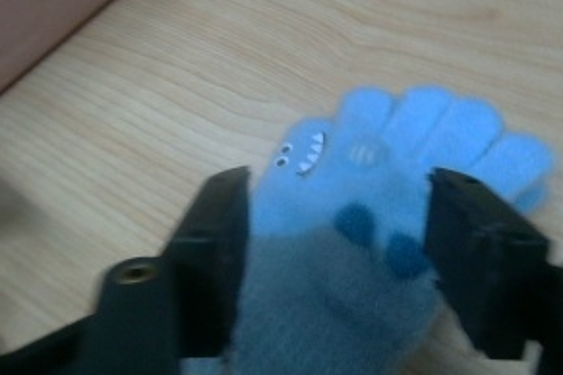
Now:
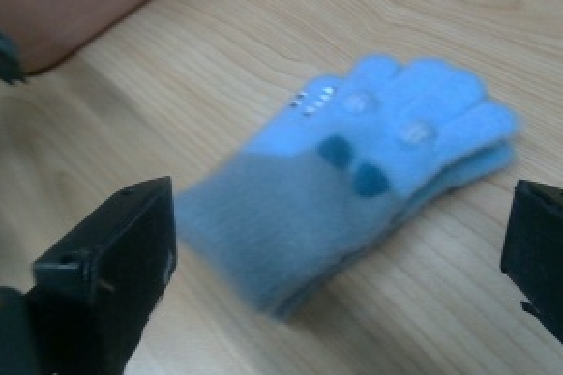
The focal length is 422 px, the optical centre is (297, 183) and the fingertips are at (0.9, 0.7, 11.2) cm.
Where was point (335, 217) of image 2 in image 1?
[381, 314]
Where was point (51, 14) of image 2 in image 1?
out of view
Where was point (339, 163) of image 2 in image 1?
[364, 239]
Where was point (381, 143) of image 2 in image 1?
[406, 202]
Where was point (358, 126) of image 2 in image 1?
[373, 184]
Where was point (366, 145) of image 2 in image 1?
[389, 208]
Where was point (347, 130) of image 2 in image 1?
[361, 191]
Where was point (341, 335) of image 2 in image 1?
out of view
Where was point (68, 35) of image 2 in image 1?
out of view
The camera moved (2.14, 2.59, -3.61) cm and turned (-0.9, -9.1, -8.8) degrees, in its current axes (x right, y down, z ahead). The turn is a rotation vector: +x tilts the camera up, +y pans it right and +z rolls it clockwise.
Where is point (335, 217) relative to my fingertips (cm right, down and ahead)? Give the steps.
In image 1: (381, 314)
Lens distortion: small
Without the rotation = (381, 314) rotated by (0.9, 9.1, 8.8) degrees = (431, 329)
Parallax in y = 329 - 217 = 112 px
Pixels from centre = 329 - 183 = 146 px
Depth = (focal length * move down - pixels from centre * move ahead) / parallax = (422 * 2.59 - 146 * (-3.61)) / 112 = (1092.98 - (-527.06)) / 112 = 1620.04 / 112 = 14.5 cm
Right of the camera = (x - centre x) * depth / focal length = (335 - 297) * 14.5 / 422 = 1.3 cm
Down from the camera = (y - centre y) * depth / focal length = (217 - 183) * 14.5 / 422 = 1.2 cm
From the fingertips = (right, down, depth) - fingertips = (1.3, 1.2, 14.5) - (0.9, 0.7, 11.2) = (0.4, 0.5, 3.3) cm
Between the fingers? no
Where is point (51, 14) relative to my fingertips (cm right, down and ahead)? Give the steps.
In image 1: out of view, so can't triangulate
Depth: about 24.5 cm
Right of the camera = (x - centre x) * depth / focal length = (51 - 297) * 24.5 / 422 = -14.3 cm
Down from the camera = (y - centre y) * depth / focal length = (14 - 183) * 24.5 / 422 = -9.8 cm
From the fingertips = (right, down, depth) - fingertips = (-14.3, -9.8, 24.5) - (0.9, 0.7, 11.2) = (-15.2, -10.5, 13.3) cm
Between the fingers? no
